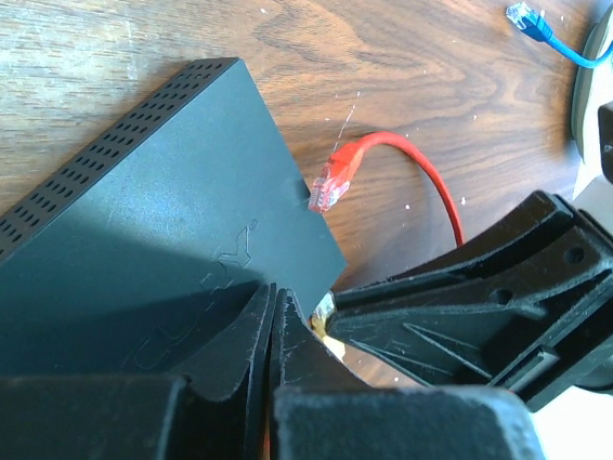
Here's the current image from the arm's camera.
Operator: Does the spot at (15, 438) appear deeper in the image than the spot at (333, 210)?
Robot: no
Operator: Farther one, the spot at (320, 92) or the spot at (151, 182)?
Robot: spot at (320, 92)
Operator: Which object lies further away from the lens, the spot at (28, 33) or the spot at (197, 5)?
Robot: spot at (197, 5)
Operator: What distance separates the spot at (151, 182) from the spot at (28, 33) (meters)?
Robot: 0.048
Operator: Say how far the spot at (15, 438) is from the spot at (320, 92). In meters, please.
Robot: 0.172
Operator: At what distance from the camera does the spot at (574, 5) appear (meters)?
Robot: 0.405
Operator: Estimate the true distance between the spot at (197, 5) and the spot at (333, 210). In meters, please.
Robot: 0.109
